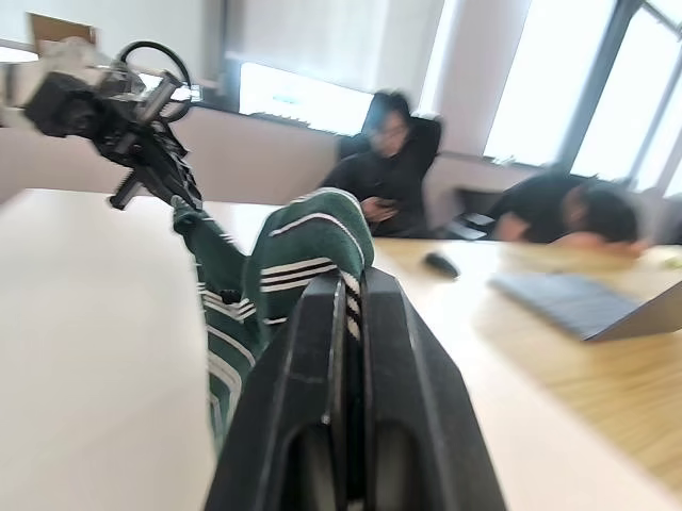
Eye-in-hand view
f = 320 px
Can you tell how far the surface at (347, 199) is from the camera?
112 millimeters
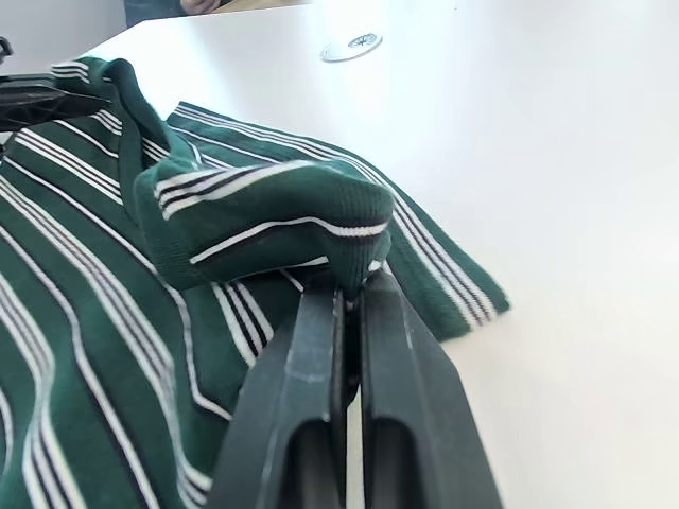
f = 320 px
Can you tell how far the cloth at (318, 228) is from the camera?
81 millimeters
